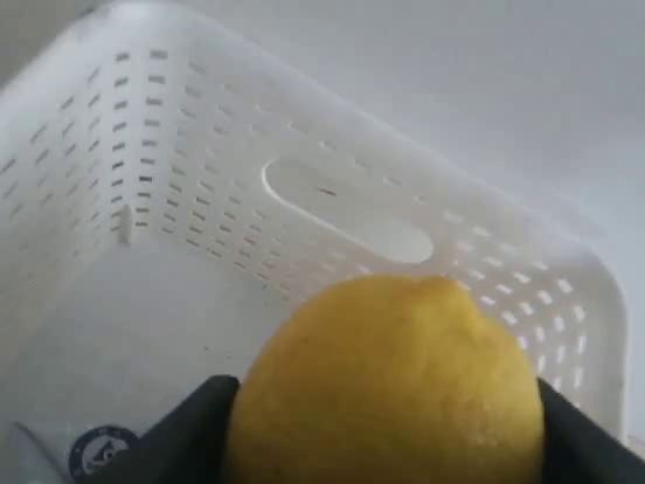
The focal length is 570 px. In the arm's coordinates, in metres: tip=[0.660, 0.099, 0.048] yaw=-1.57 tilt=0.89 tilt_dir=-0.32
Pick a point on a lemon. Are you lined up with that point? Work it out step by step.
Lemon: pixel (386, 422)
Where the gripper would land if lowered straight down: (378, 420)
Error right in the image ≈ -0.015 m
Error up in the image ≈ -0.009 m
Image right, in the arm's axes = (cos(yaw), sin(yaw)) = (cos(-1.57), sin(-1.57)) = (0.001, -1.000)
Image up, in the arm's axes = (-sin(yaw), cos(yaw)) = (1.000, 0.001)
Move = error right × image right + error up × image up = -0.015 × (0.001, -1.000) + (-0.009) × (1.000, 0.001) = (-0.009, 0.015) m
Target = tip + move = (0.660, 0.099) + (-0.009, 0.015) = (0.651, 0.114) m
Length of the move = √((-0.009)² + 0.015²) = 0.017 m
Lined up (within 0.02 m)? 0.017 < 0.02, so yes
